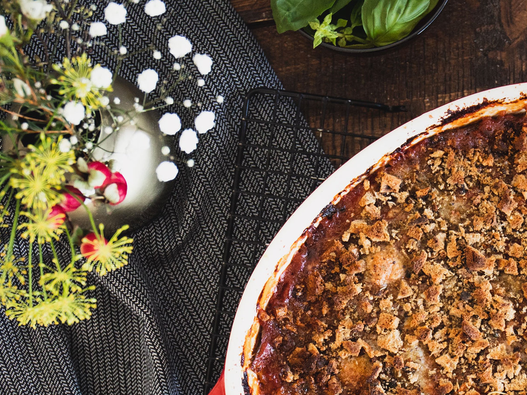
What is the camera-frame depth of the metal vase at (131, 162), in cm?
68.5
